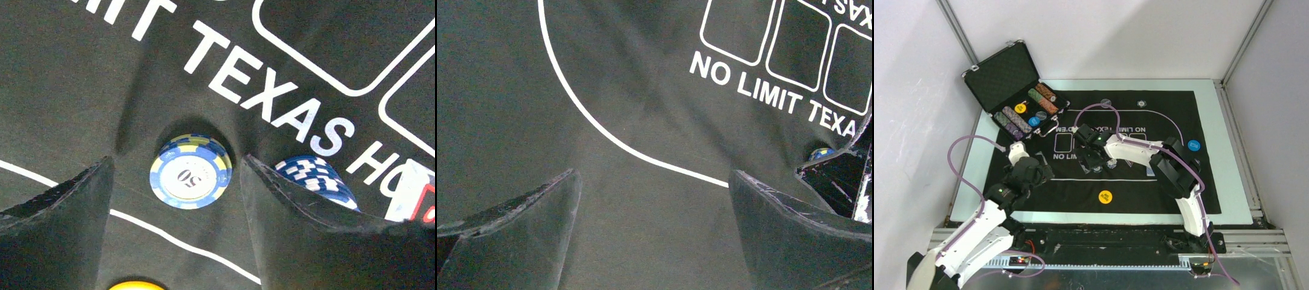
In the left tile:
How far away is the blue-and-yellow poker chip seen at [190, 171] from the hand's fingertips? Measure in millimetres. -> roughly 9 millimetres
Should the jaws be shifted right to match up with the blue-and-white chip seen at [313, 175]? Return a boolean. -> true
